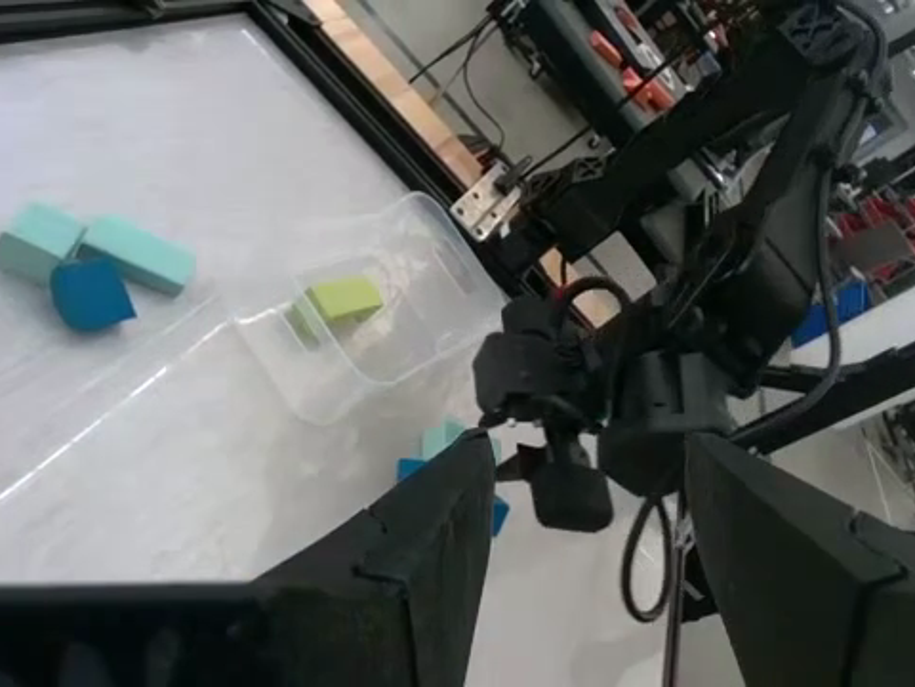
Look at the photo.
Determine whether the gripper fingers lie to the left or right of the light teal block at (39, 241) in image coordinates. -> Right
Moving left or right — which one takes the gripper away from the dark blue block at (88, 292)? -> Right
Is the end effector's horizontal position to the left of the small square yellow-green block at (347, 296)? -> No
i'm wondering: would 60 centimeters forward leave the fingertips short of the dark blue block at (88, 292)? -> No
